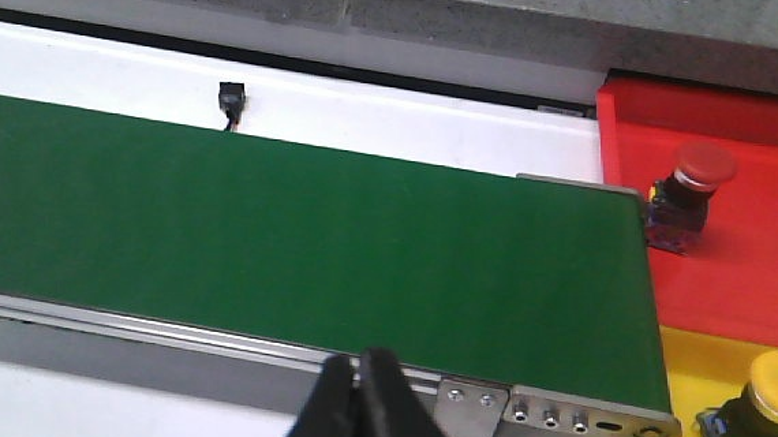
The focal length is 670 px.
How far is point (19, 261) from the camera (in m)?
0.357
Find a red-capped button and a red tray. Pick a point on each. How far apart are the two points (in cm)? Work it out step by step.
Red-capped button: at (707, 163), depth ~ 42.9 cm
Red tray: at (732, 288), depth ~ 45.8 cm
Difference in the image plane ~ 8.8 cm
Depth difference = 45.8 - 42.9 = 2.9 cm
Straight-line distance = sqrt(difference in the image plane**2 + depth difference**2) = sqrt(8.8**2 + 2.9**2) = 9.3 cm
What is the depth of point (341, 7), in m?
0.544
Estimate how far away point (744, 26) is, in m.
0.514
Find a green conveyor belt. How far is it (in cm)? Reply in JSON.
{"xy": [489, 277], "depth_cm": 36.6}
